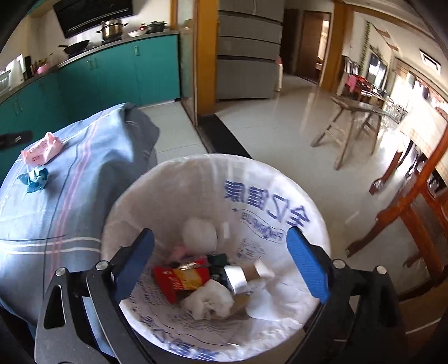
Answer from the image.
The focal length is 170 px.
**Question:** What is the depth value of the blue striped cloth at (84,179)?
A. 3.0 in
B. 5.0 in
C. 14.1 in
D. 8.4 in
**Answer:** D. 8.4 in

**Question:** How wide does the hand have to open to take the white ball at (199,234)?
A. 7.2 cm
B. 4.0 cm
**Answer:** A. 7.2 cm

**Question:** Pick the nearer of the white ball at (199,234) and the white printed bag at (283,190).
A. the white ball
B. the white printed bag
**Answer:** B. the white printed bag

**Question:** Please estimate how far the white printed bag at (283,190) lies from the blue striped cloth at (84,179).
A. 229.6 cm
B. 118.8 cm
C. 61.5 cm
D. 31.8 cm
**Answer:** D. 31.8 cm

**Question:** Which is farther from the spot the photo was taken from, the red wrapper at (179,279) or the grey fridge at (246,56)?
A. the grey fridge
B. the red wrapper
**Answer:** A. the grey fridge

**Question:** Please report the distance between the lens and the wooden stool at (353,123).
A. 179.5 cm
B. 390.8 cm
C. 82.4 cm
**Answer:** C. 82.4 cm

